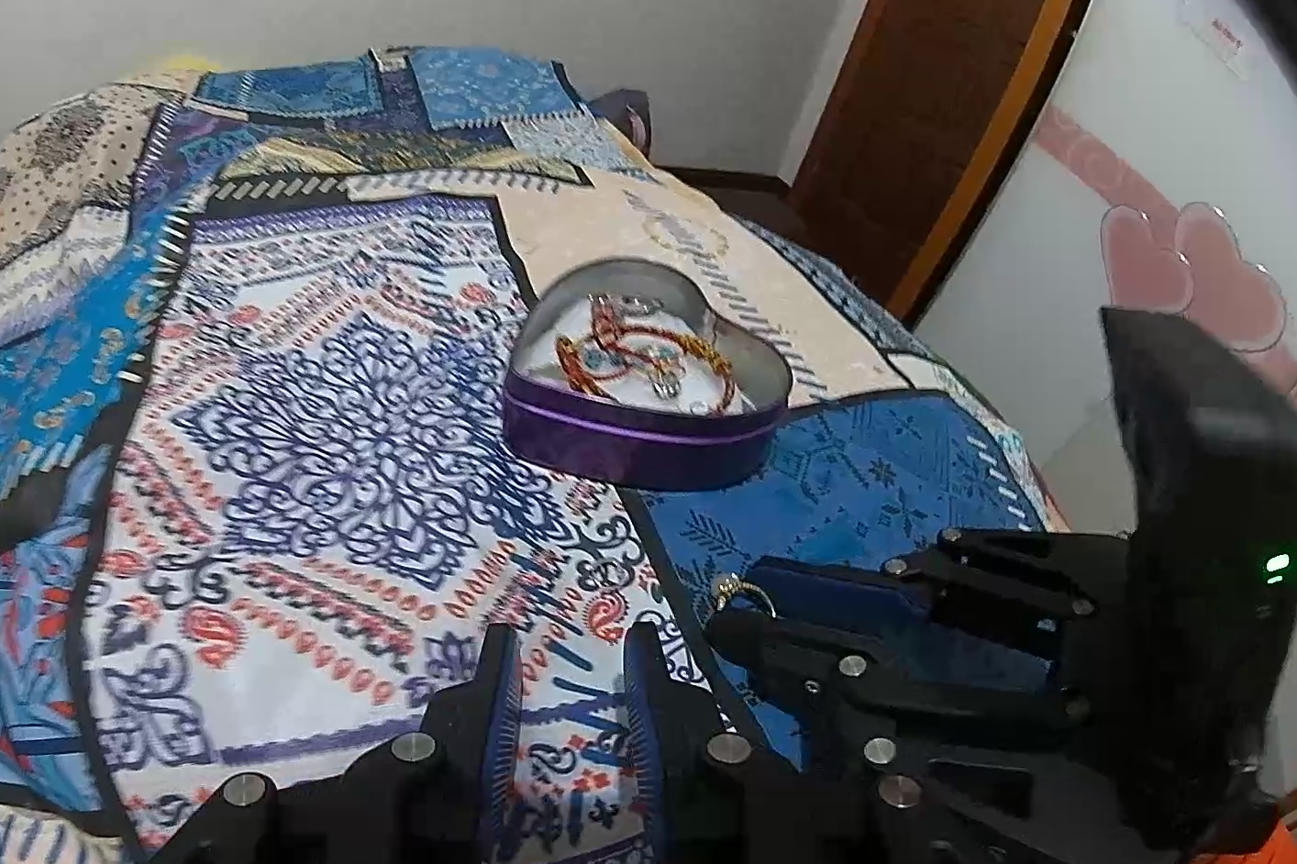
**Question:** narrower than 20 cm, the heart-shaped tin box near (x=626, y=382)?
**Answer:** Yes

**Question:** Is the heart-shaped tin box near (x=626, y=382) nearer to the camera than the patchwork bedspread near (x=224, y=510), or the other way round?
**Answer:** The patchwork bedspread

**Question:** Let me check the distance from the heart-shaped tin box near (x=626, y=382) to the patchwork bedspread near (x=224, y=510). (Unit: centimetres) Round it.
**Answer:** 14 cm

